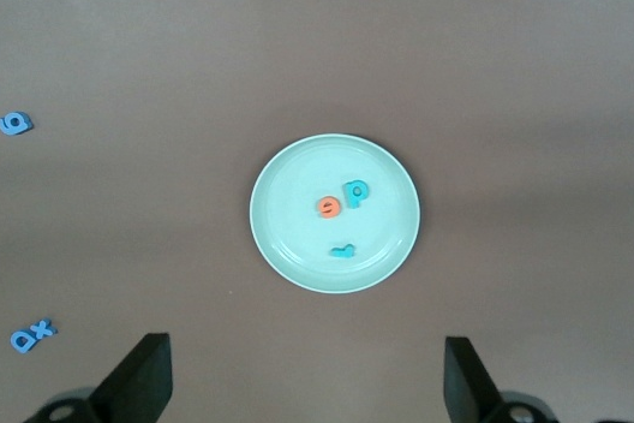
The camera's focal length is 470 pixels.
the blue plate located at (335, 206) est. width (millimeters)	199
